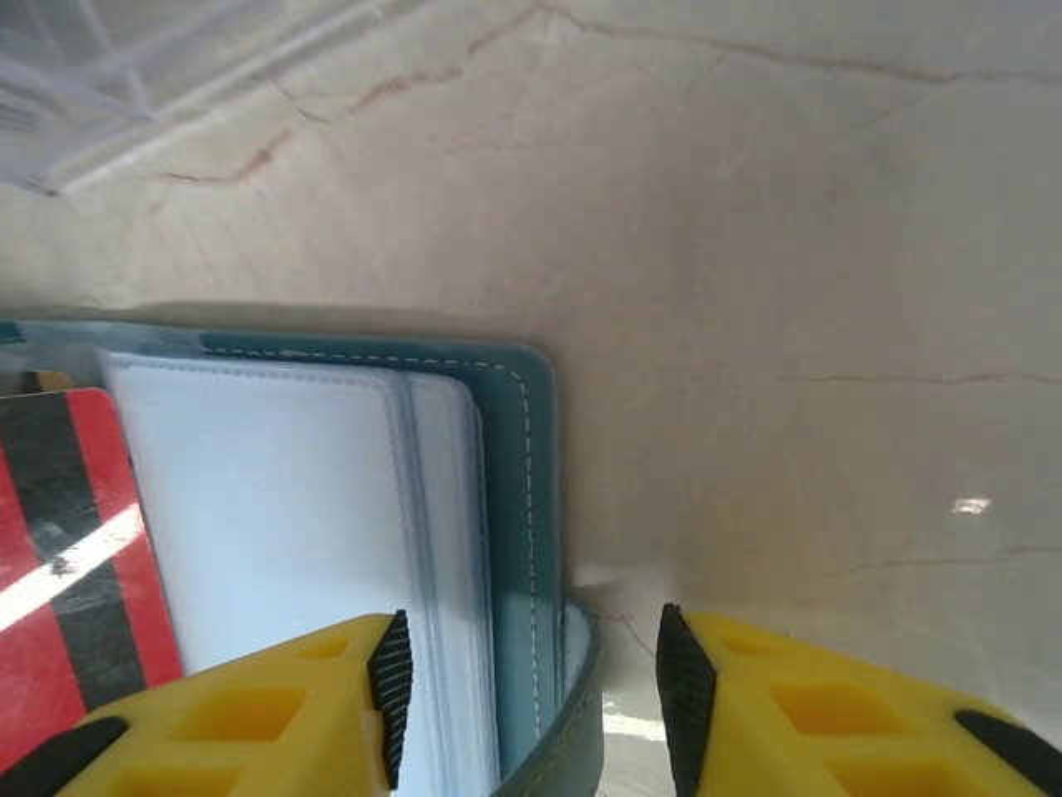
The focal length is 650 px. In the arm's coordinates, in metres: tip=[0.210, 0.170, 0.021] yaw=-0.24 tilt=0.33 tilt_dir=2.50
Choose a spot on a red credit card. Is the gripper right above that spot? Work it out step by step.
Red credit card: at (108, 596)
Where the gripper would land: (555, 599)
Gap right in the image ≈ -0.084 m
Gap up in the image ≈ -0.010 m
Image right, in the arm's axes = (cos(yaw), sin(yaw)) = (cos(-0.24), sin(-0.24)) = (0.971, -0.238)
Image up, in the arm's axes = (-sin(yaw), cos(yaw)) = (0.238, 0.971)
Move = gap right × image right + gap up × image up = -0.084 × (0.971, -0.238) + (-0.010) × (0.238, 0.971) = (-0.084, 0.010) m
Target = tip + move = (0.210, 0.170) + (-0.084, 0.010) = (0.126, 0.180) m
Distance to move = √((-0.084)² + 0.010²) = 0.085 m
Lined up (within 0.02 m)? 0.085 ≥ 0.02, so no
